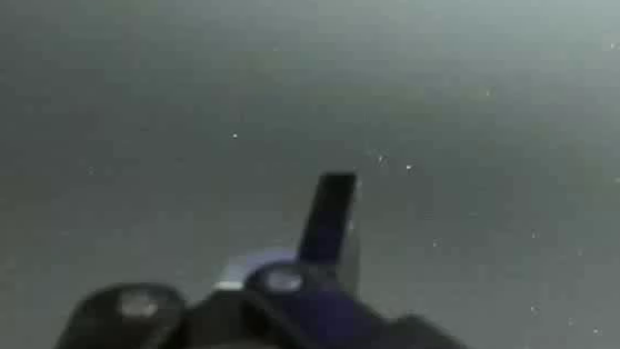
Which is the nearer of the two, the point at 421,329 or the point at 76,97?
the point at 421,329

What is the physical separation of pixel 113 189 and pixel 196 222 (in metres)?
0.062

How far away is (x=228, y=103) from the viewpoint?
0.571 m

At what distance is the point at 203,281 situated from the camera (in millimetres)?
615

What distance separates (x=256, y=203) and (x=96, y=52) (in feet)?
0.490

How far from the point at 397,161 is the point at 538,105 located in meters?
0.105

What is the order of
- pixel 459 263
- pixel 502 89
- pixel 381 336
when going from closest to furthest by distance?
pixel 381 336 < pixel 502 89 < pixel 459 263

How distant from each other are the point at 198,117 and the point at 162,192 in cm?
6.2

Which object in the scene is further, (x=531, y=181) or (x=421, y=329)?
(x=531, y=181)

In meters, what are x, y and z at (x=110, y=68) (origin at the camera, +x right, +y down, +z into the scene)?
(-0.134, -0.073, 0.577)

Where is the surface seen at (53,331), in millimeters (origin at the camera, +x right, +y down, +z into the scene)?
(-186, 115, 648)

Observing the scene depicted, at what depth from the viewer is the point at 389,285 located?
0.592m

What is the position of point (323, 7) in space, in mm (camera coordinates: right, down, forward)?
(9, -111, 540)

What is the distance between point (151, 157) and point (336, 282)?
48.5cm

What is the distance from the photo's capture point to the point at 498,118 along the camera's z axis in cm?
54.2

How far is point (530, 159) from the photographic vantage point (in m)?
0.547

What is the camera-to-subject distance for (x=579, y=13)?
0.512 metres

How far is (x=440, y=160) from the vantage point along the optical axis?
0.558 metres

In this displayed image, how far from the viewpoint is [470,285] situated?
0.581m

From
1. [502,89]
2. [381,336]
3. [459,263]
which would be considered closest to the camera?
[381,336]

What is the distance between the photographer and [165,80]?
573mm

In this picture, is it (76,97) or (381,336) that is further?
(76,97)

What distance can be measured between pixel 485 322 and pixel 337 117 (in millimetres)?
185
